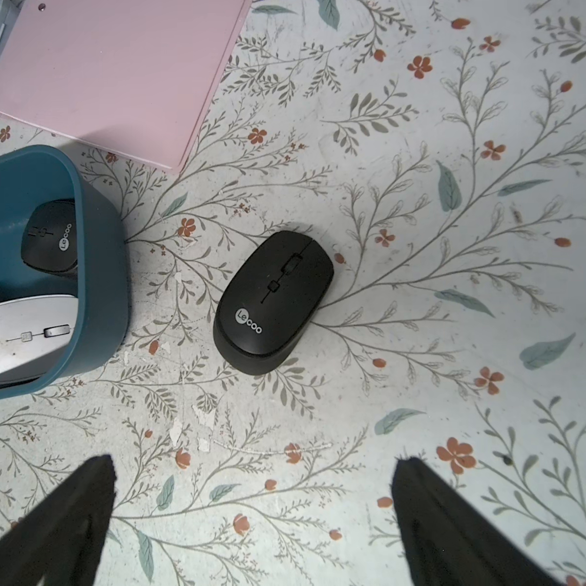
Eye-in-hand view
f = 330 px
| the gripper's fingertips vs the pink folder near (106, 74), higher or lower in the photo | Lower. |
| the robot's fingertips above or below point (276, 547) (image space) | Above. |
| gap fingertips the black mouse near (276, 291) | 12.9 cm. |
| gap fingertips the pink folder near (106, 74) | 35.3 cm. |
